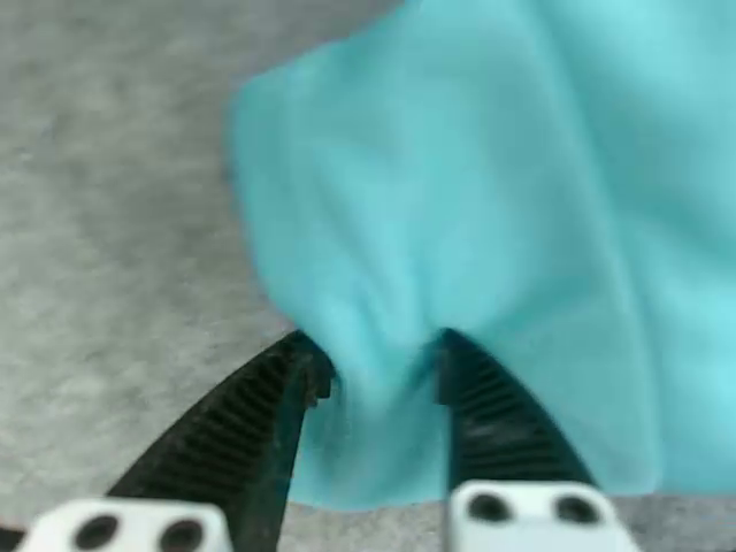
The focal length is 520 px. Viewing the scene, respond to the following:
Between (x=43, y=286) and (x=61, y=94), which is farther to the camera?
(x=43, y=286)

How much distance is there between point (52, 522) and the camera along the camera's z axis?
0.072 metres

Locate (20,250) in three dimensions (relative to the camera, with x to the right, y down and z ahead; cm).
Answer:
(-6.8, -0.4, 10.5)

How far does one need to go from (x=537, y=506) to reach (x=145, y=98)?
89 millimetres

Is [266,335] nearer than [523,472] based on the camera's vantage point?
No

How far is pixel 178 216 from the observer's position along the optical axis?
0.099m

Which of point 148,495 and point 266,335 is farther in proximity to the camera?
point 266,335

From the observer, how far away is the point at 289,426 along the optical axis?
0.342 feet

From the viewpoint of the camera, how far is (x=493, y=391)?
103mm

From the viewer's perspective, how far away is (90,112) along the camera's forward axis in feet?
0.296

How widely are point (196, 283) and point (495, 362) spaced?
6.5cm

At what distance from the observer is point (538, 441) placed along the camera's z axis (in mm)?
91

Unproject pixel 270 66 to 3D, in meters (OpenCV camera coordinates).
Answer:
(-0.015, -0.033, 0.085)

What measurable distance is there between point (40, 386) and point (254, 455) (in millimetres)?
68

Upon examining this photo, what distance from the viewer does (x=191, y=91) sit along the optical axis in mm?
87

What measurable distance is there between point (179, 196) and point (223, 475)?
5.0cm

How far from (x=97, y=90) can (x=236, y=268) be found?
0.128ft

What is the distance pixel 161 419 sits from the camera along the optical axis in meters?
0.127

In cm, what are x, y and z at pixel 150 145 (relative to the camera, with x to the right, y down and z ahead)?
(-3.7, -2.2, 9.2)

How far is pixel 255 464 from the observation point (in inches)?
3.42

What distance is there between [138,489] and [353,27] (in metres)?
0.079
